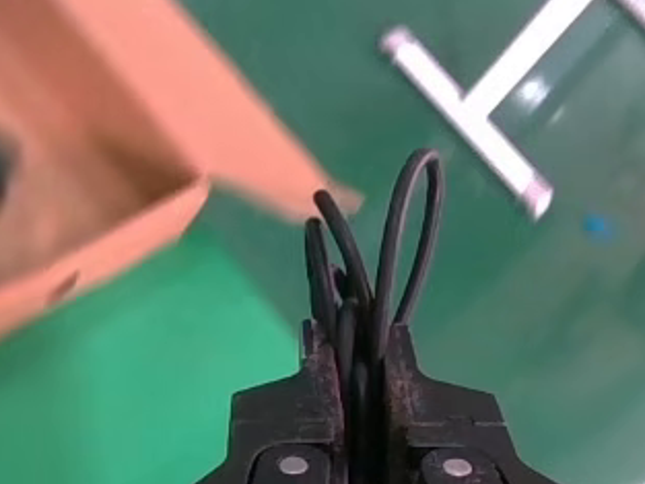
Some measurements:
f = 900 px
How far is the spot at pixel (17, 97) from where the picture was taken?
About 0.525m.
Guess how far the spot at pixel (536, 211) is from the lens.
About 0.764m.
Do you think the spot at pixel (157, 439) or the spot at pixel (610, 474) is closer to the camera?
The spot at pixel (157, 439).
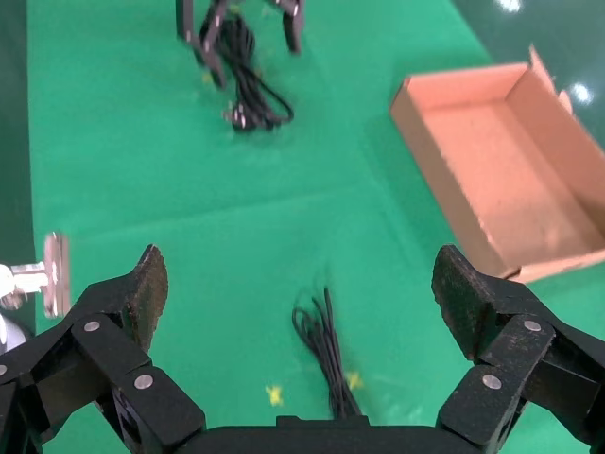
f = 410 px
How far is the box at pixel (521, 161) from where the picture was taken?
About 0.504m.
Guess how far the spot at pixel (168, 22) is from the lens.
About 0.494m.
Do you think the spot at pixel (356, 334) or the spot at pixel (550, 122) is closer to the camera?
The spot at pixel (356, 334).
